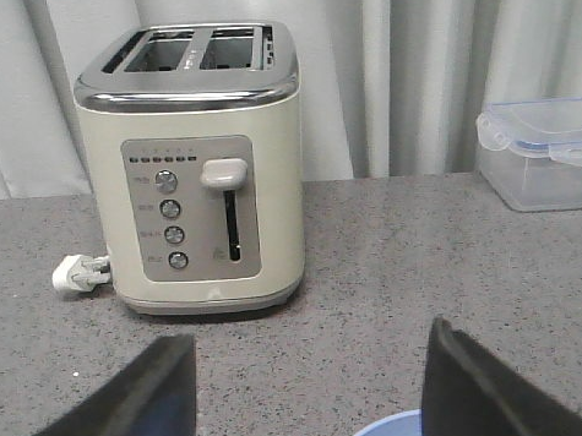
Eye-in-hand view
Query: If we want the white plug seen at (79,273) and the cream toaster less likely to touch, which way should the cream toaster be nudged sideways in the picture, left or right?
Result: right
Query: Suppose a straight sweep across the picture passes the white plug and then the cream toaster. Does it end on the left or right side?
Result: right
